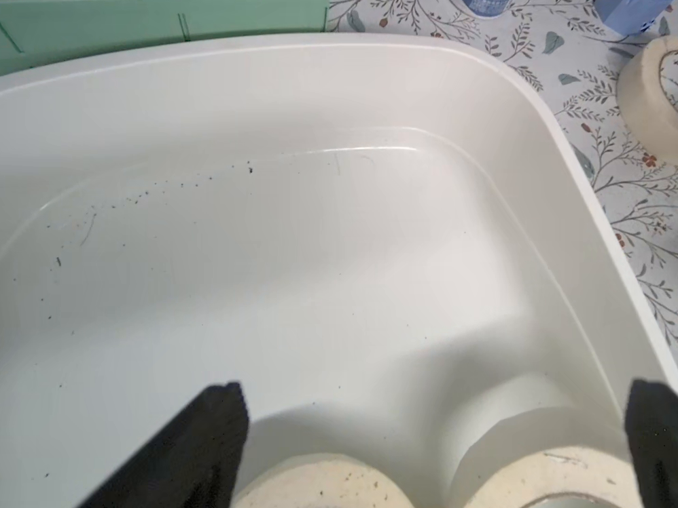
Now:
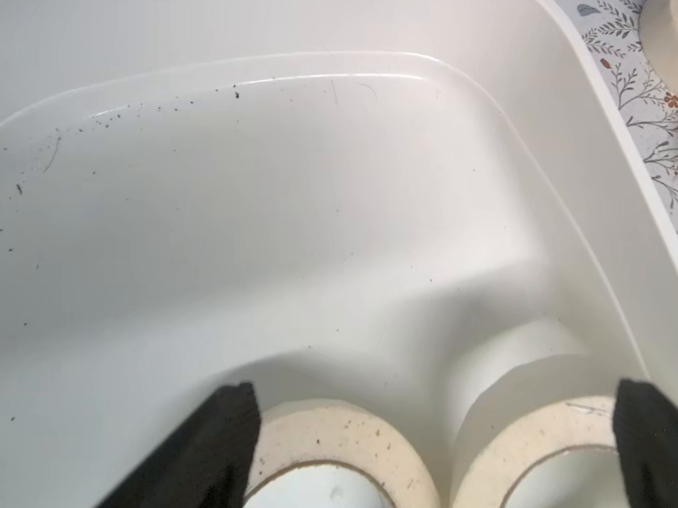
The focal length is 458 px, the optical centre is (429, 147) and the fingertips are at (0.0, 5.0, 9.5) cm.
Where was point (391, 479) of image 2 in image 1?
out of view
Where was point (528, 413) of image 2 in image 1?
[510, 463]
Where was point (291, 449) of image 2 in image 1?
[296, 500]
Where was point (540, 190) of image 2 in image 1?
[525, 251]
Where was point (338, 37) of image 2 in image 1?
[341, 117]
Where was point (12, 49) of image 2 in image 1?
[64, 142]
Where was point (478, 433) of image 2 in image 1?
[467, 482]
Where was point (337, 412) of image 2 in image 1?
[338, 465]
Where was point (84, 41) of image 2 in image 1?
[123, 132]
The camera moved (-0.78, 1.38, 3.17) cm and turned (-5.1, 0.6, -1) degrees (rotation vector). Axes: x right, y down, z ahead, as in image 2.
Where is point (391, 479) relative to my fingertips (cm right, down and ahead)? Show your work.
In image 1: out of view, so can't triangulate
Depth by eye ≈ 19.4 cm
Right of the camera ≈ -1.6 cm
Down from the camera ≈ 13.2 cm
Offset = (right, down, depth) - fingertips = (-1.6, 13.2, 19.4) - (0.0, 5.0, 9.5) = (-1.6, 8.2, 9.9) cm
Would closing now pinch that exact spot? no
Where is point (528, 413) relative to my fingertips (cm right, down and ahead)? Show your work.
In image 1: (510, 463)
Lens distortion: small
Corrected for the turn = (510, 463) rotated by (5.1, -0.6, 1) degrees = (496, 407)
Shift in x = 496 - 528 = -32 px
Pixels from centre = 496 - 429 = 67 px
Depth = (focal length × move right - pixels from centre × move ahead) / shift = (458 × (-0.78) - 67 × 3.17) / (-32) = (-357.24 - 212.39) / (-32) = -569.63 / (-32) = 17.8 cm
Right of the camera ≈ 3.8 cm
Down from the camera ≈ 9.7 cm
Offset = (right, down, depth) - fingertips = (3.8, 9.7, 17.8) - (0.0, 5.0, 9.5) = (3.8, 4.7, 8.3) cm
Would closing now pinch that exact spot? no
